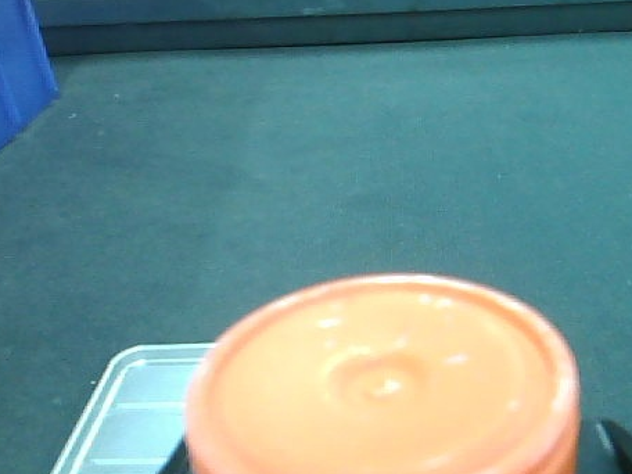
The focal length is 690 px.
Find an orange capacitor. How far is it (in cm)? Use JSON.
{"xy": [385, 444], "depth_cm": 7.1}
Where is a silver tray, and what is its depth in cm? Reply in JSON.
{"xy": [101, 451], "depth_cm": 40.1}
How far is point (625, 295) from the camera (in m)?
0.50
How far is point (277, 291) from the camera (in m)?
0.52
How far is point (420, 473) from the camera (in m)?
0.07
